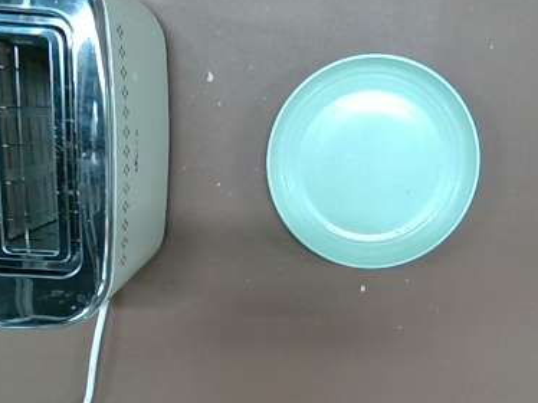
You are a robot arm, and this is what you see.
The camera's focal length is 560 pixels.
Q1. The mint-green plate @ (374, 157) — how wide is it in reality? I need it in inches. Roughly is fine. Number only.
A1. 8

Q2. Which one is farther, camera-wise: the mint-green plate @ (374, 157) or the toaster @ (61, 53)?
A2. mint-green plate

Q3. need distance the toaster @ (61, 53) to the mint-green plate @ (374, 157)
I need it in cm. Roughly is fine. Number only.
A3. 29

